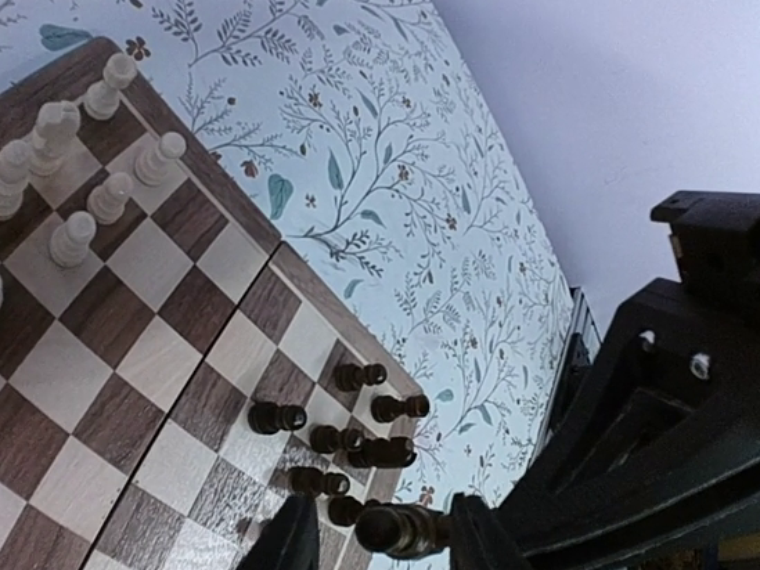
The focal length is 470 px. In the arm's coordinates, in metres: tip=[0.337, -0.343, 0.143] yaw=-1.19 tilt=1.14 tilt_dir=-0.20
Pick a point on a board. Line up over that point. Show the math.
Board: at (112, 482)
Where the gripper would land: (384, 514)
Gap right in the picture ~ -0.022 m
Gap up in the picture ~ -0.002 m
Picture right, in the arm's axes = (cos(yaw), sin(yaw)) = (cos(-1.19), sin(-1.19)) = (0.372, -0.928)
Picture up, in the arm's axes = (-sin(yaw), cos(yaw)) = (0.928, 0.372)
Move = gap right * picture right + gap up * picture up = -0.022 * (0.372, -0.928) + (-0.002) * (0.928, 0.372) = (-0.010, 0.020) m
New position = tip + move = (0.337, -0.343) + (-0.010, 0.020) = (0.327, -0.323) m
Length of the move = sqrt((-0.010)**2 + 0.020**2) = 0.022 m
Already lined up (within 0.02 m)? 0.022 >= 0.02, so no
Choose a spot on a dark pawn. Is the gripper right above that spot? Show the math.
Dark pawn: at (269, 417)
Where the gripper would land: (384, 514)
Gap right in the picture ~ 0.040 m (measured in the arm's xy plane; from this camera angle, the point appears left of the landing spot)
Gap up in the picture ~ 0.032 m
Picture right, in the arm's axes = (cos(yaw), sin(yaw)) = (cos(-1.19), sin(-1.19)) = (0.372, -0.928)
Picture up, in the arm's axes = (-sin(yaw), cos(yaw)) = (0.928, 0.372)
Move = gap right * picture right + gap up * picture up = 0.040 * (0.372, -0.928) + 0.032 * (0.928, 0.372) = (0.045, -0.025) m
New position = tip + move = (0.337, -0.343) + (0.045, -0.025) = (0.382, -0.368) m
Length of the move = sqrt(0.045**2 + (-0.025)**2) = 0.051 m
Lined up (within 0.02 m)? 0.051 >= 0.02, so no
